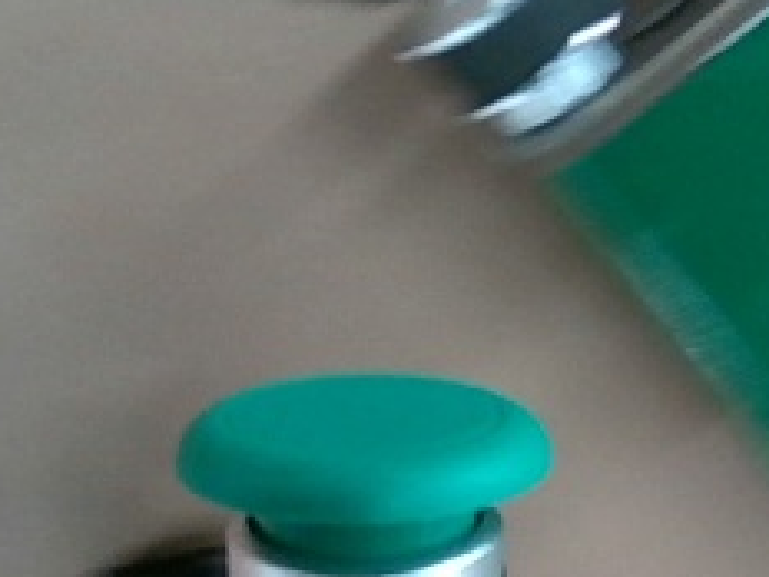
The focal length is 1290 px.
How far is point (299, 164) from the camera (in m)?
0.259
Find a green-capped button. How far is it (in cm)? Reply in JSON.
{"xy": [362, 469], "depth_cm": 12.8}
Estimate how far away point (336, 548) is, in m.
0.129
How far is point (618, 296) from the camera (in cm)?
28.3
